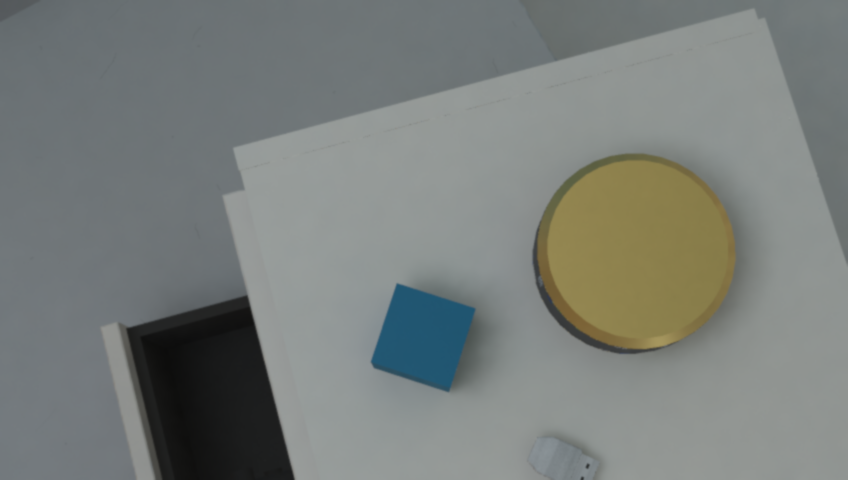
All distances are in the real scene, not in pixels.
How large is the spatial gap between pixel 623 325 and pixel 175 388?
1.671 ft

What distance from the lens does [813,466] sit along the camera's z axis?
590 mm

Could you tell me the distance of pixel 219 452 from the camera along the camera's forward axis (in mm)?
991

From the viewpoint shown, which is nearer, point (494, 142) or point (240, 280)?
point (494, 142)

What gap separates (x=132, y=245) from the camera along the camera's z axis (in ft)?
3.385

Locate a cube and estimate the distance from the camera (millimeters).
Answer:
(422, 337), 565 millimeters

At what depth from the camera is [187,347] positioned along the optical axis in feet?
3.296

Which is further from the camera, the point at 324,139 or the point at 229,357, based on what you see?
the point at 229,357

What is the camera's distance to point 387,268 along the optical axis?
0.606 m

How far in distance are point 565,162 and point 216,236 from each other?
0.477m

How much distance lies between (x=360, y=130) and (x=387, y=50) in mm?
453

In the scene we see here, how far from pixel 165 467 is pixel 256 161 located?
0.351 meters

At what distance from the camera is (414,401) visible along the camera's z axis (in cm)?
59.6

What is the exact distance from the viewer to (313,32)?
1.060 m

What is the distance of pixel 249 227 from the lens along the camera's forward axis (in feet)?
2.041

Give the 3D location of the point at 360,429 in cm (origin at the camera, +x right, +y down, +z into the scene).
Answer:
(-2.8, 8.4, 59.4)

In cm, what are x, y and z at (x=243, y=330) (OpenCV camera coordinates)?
(-13.5, 6.8, 100.7)

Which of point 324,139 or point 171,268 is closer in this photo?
point 324,139
